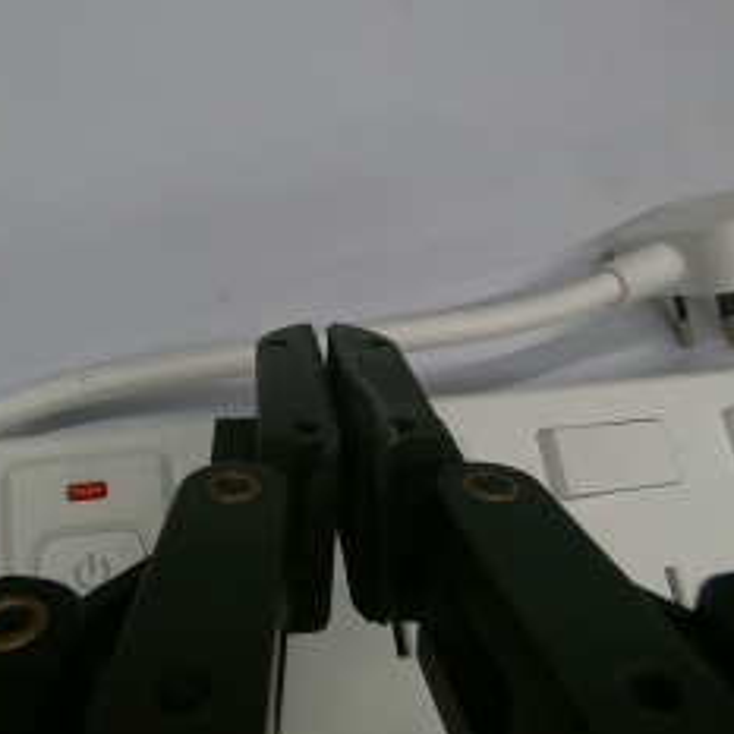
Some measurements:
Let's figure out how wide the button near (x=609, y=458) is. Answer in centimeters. ~1.3 cm.
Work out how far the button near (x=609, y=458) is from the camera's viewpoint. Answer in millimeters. ~136 mm.
